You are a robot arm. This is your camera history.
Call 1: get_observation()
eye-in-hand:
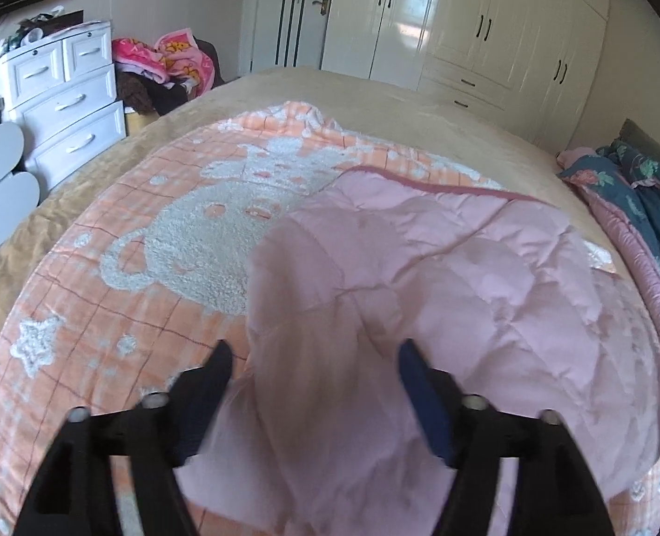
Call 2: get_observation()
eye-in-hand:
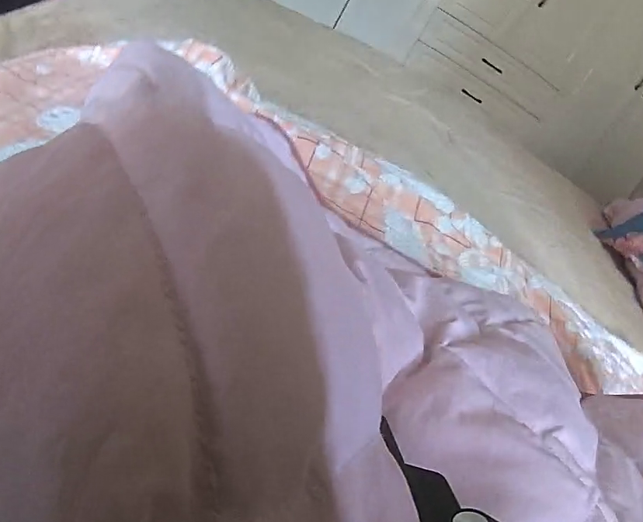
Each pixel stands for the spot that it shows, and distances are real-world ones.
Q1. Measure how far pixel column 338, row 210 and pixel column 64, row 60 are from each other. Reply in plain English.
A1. About 366 millimetres.

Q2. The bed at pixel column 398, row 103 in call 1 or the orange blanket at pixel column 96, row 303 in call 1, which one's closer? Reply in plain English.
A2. The orange blanket is nearer.

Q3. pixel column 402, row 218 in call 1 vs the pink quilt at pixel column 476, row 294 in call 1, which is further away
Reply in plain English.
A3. Probably pixel column 402, row 218 in call 1.

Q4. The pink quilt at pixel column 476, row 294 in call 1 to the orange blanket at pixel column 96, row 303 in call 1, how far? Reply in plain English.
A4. I'd say 296 millimetres.

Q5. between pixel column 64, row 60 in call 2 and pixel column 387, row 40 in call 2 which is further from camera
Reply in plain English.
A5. I'd go with pixel column 387, row 40 in call 2.

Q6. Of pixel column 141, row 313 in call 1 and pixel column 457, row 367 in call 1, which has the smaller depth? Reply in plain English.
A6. Pixel column 457, row 367 in call 1 is closest.

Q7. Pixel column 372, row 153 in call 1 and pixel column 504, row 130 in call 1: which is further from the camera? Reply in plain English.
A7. Farther: pixel column 504, row 130 in call 1

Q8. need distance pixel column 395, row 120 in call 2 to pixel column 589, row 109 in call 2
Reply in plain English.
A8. Best guess: 2058 millimetres.

